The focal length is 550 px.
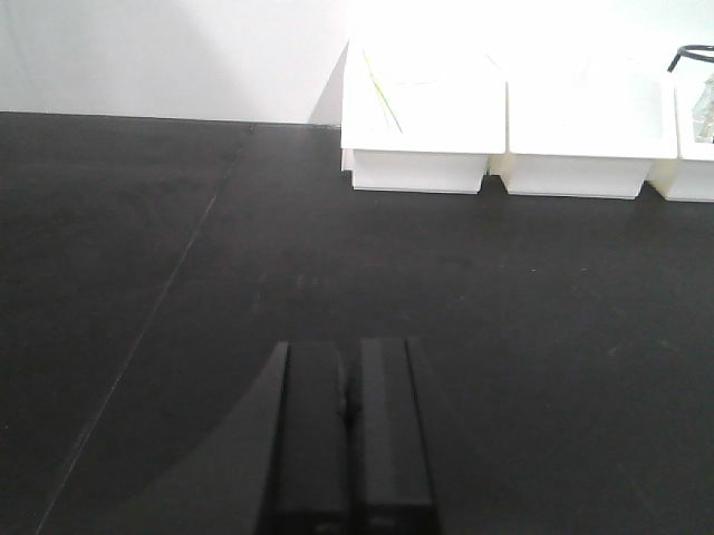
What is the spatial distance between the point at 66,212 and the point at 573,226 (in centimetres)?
45.6

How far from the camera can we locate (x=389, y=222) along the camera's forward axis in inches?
19.61

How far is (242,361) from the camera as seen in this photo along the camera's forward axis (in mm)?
340

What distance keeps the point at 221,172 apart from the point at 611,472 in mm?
445

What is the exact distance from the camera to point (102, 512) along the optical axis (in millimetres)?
254

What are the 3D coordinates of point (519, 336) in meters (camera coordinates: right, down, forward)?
(0.116, 0.062, 0.369)

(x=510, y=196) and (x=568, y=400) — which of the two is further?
(x=510, y=196)

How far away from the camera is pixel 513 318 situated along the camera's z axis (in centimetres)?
38.6

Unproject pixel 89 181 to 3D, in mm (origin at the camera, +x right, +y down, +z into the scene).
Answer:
(-255, -61, 556)

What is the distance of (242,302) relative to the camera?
39.1cm

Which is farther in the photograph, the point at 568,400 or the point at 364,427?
the point at 568,400

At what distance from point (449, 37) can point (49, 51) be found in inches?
19.76

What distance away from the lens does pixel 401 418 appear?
0.09m

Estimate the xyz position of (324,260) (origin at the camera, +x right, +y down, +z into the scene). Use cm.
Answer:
(-1.7, 1.4, 44.1)

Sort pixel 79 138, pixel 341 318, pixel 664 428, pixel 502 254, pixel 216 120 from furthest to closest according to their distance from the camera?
pixel 216 120 > pixel 79 138 > pixel 502 254 > pixel 341 318 > pixel 664 428

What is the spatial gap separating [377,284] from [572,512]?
197mm

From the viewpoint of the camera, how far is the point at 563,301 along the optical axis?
40.5 centimetres

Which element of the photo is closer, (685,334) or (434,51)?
(685,334)

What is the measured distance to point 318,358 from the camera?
0.353 ft

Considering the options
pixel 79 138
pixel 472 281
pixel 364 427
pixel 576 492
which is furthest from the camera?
pixel 79 138

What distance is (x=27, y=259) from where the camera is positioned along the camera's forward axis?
0.43 metres

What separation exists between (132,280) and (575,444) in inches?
12.30

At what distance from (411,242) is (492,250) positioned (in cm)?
6.8
